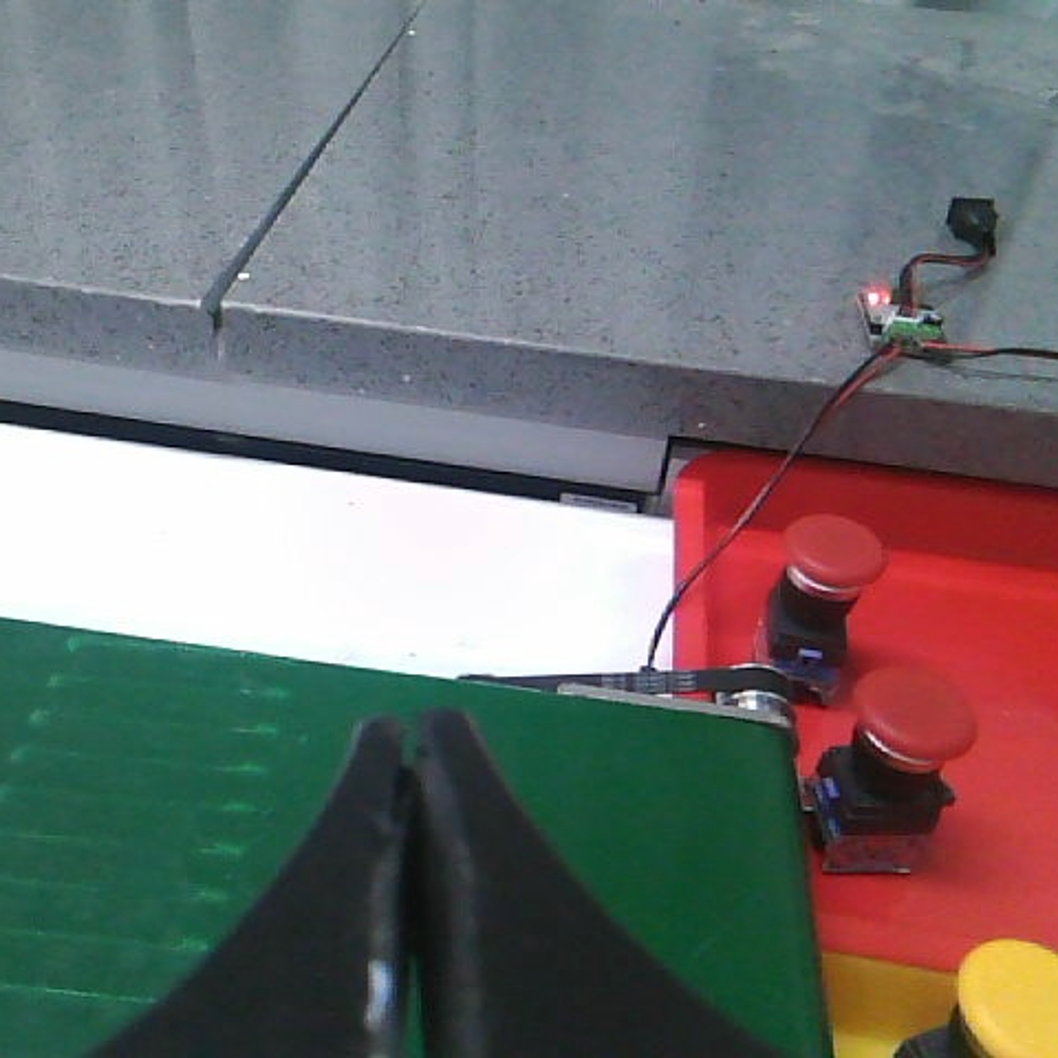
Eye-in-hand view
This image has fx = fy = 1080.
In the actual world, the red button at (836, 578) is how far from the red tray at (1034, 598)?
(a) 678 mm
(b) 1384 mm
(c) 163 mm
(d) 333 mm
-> c
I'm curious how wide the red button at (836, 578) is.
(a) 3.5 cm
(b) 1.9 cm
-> a
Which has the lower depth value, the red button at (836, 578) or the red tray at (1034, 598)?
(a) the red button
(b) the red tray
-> a
